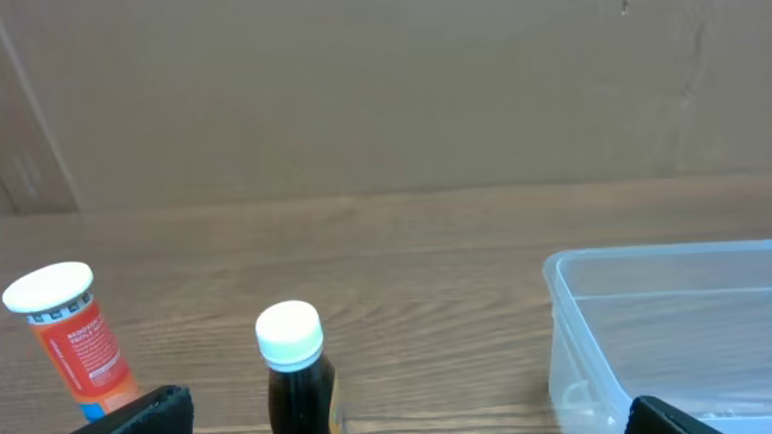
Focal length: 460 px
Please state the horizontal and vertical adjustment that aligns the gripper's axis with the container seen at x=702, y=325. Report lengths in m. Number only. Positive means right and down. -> [0.193, 0.100]
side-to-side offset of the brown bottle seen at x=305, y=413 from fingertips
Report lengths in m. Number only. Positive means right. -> -0.049
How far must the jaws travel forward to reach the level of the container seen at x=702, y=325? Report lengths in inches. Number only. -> 6.8
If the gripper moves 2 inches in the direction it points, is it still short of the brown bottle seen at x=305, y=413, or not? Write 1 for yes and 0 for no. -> 1
